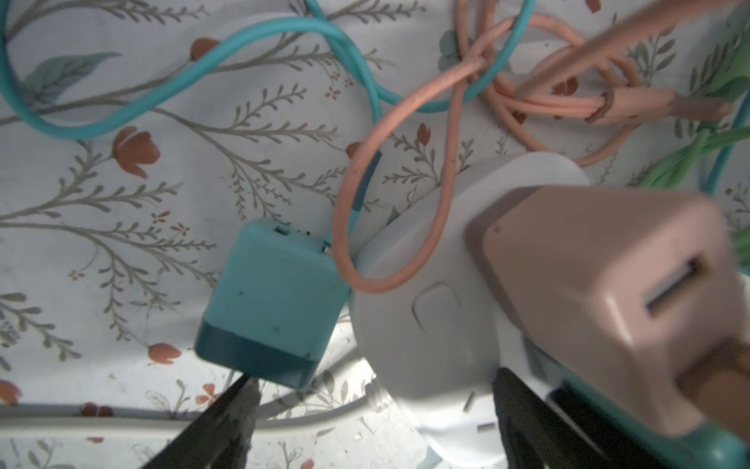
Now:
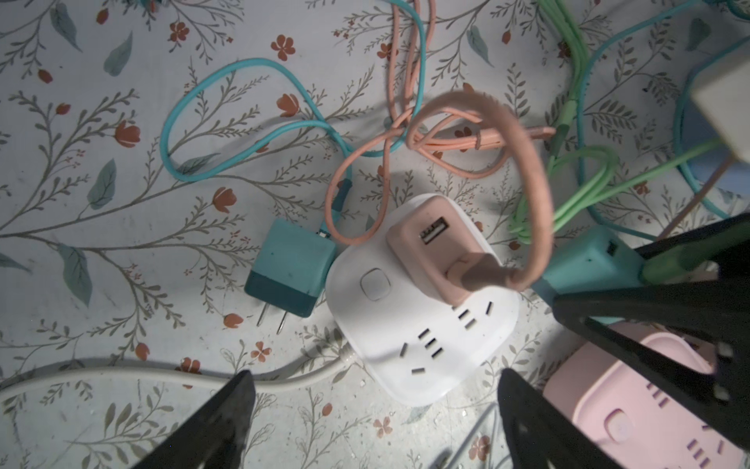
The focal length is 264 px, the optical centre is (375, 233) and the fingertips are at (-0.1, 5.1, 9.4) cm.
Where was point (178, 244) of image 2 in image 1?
[51, 226]
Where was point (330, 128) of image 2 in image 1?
[343, 38]
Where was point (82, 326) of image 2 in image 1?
out of view
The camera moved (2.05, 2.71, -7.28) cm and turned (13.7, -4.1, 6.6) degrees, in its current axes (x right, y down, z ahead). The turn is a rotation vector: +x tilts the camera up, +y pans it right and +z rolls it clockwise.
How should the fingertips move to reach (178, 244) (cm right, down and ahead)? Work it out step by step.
Match in image 1: (51, 226)
Lens distortion: small
Without the rotation = (51, 226) rotated by (-13.7, 4.1, -6.6) degrees = (88, 323)
Shift in x = 88 - 178 = -90 px
Pixels from centre = 88 - 375 = -287 px
Depth = (focal length * move right - pixels from centre * move ahead) / shift = (264 * 2.05 - (-287) * (-7.28)) / (-90) = (541.2 - 2089.36) / (-90) = -1548.16 / (-90) = 17.2 cm
Right of the camera = (x - centre x) * depth / focal length = (178 - 375) * 17.2 / 264 = -12.8 cm
Down from the camera = (y - centre y) * depth / focal length = (244 - 233) * 17.2 / 264 = 0.7 cm
Offset = (right, down, depth) - fingertips = (-12.8, 0.7, 17.2) - (-0.1, 5.1, 9.4) = (-12.7, -4.4, 7.8) cm
Between the fingers? no
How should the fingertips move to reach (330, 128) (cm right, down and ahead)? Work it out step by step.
Match in image 1: (343, 38)
Lens distortion: small
Without the rotation = (343, 38) rotated by (-13.7, 4.1, -6.6) degrees = (349, 126)
Shift in x = 349 - 330 = 19 px
Pixels from centre = 349 - 375 = -26 px
Depth = (focal length * move right - pixels from centre * move ahead) / shift = (264 * 2.05 - (-26) * (-7.28)) / 19 = (541.2 - 189.28) / 19 = 351.92 / 19 = 18.5 cm
Right of the camera ≈ -3.1 cm
Down from the camera ≈ -6.9 cm
Offset = (right, down, depth) - fingertips = (-3.1, -6.9, 18.5) - (-0.1, 5.1, 9.4) = (-3.0, -12.0, 9.1) cm
Between the fingers? no
